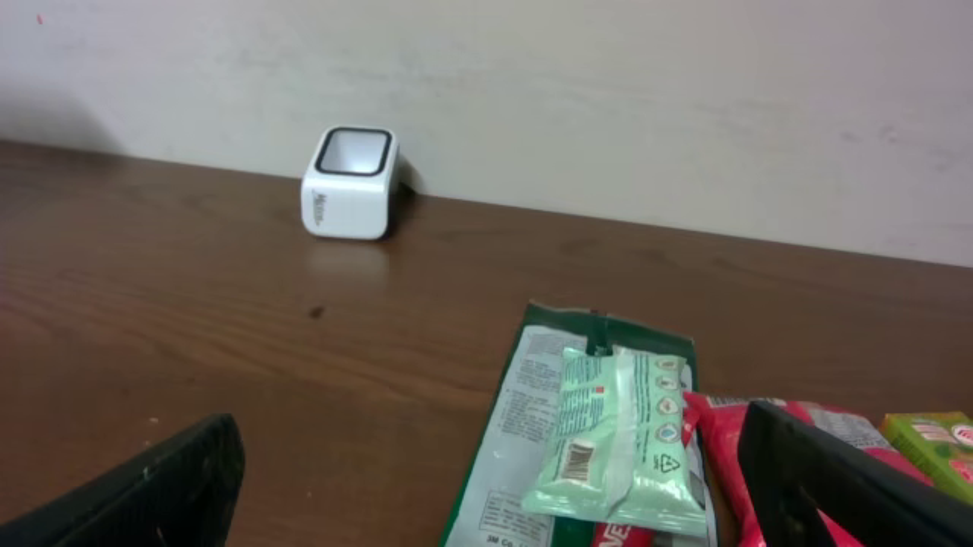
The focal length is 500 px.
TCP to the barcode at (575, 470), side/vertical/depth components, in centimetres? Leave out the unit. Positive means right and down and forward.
[4.8, 12.8, 11.8]
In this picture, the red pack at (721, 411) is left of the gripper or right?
right
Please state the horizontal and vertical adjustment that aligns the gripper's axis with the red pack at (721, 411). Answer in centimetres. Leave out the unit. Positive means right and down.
[14.8, 13.4]
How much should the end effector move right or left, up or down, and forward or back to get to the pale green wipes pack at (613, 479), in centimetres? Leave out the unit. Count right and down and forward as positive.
[6.5, 12.5, 10.9]
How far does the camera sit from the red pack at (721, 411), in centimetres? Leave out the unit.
30.5
